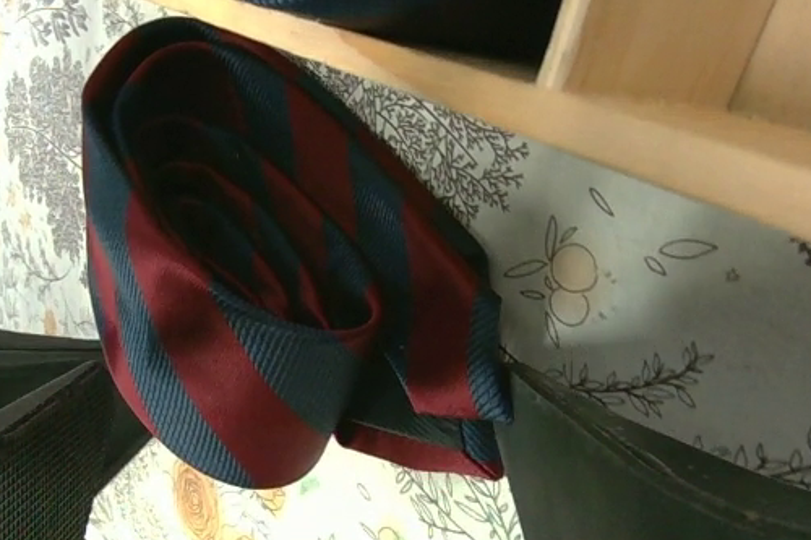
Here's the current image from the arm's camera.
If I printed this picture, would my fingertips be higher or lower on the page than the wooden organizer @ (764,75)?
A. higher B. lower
B.

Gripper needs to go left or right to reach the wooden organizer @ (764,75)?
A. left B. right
B.

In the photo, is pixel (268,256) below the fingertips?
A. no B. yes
A.

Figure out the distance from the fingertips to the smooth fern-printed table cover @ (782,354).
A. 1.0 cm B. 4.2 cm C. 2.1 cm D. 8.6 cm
D.

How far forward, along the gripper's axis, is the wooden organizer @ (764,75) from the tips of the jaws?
1.0 cm

